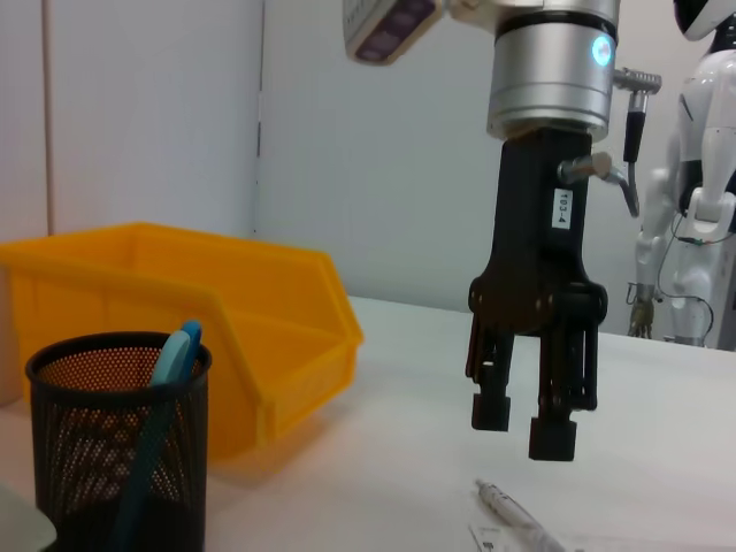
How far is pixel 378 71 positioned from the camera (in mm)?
821

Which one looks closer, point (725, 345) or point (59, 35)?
point (59, 35)

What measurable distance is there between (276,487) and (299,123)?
0.546 metres

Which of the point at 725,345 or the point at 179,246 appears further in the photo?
the point at 725,345

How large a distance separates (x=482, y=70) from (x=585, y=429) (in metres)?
0.432

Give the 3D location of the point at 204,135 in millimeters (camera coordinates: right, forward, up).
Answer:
(-165, 743, 152)

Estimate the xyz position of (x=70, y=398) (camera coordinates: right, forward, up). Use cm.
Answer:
(-12.0, 29.4, -5.0)

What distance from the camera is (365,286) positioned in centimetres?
88.1

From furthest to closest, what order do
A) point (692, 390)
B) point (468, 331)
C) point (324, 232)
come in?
1. point (324, 232)
2. point (468, 331)
3. point (692, 390)

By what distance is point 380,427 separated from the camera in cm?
51.0

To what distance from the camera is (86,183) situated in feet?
1.842

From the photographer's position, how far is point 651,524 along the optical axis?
41.0 cm

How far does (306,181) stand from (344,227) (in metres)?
0.075

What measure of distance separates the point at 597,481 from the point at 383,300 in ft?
1.389

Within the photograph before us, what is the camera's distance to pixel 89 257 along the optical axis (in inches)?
21.22

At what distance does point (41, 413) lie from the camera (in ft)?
1.001

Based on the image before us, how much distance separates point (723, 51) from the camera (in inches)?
69.46

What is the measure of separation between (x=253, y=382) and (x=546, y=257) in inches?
6.96

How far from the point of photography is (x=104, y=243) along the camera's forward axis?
552mm

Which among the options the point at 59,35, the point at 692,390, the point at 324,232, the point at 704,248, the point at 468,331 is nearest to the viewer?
the point at 59,35

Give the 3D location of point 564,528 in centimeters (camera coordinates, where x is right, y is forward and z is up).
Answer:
(11.5, 40.0, -14.1)

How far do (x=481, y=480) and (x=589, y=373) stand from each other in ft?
0.503

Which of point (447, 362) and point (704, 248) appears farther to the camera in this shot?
point (704, 248)
